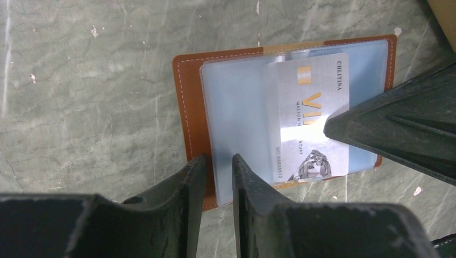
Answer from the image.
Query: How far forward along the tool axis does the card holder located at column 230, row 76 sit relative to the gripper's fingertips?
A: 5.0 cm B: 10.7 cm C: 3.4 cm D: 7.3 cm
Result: C
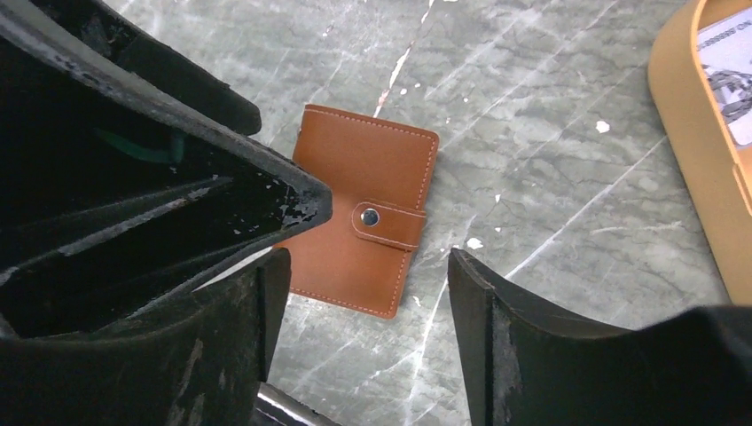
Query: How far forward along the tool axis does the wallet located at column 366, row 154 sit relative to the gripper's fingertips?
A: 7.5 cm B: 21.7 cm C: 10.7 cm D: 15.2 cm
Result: A
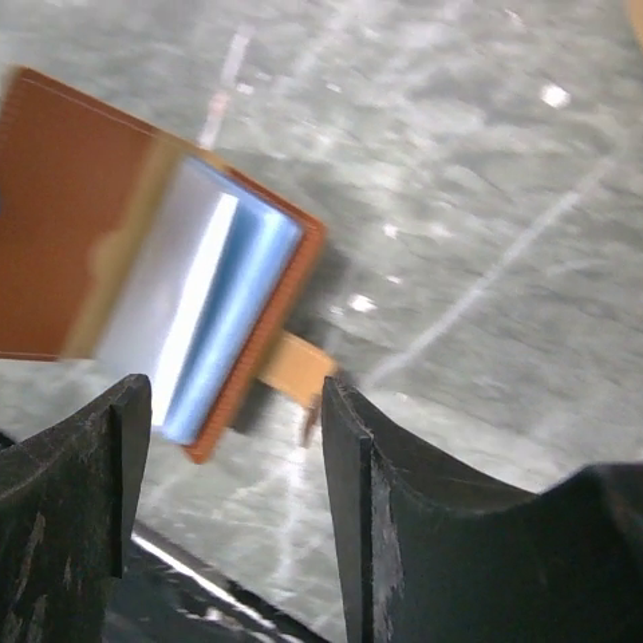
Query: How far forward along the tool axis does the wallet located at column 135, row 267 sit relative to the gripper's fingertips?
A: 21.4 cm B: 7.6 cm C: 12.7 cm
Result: B
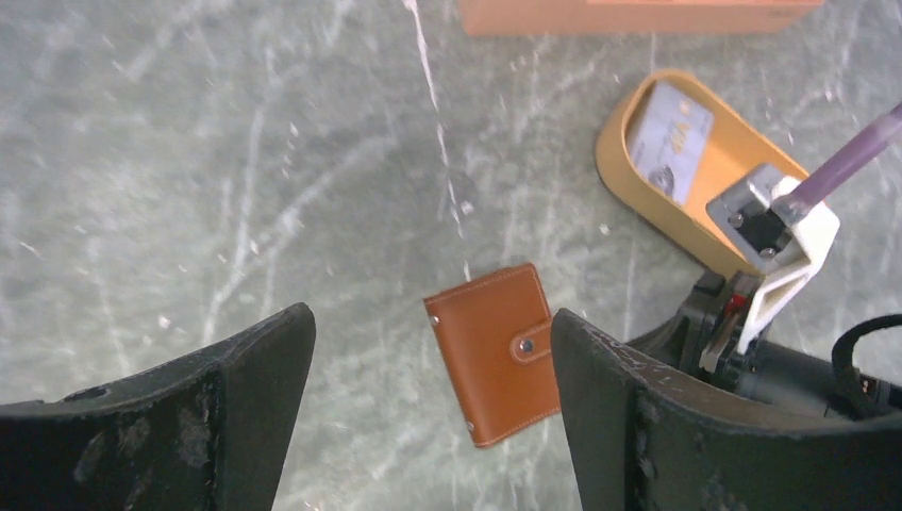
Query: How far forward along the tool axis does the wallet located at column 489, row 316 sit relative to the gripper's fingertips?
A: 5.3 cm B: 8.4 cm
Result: B
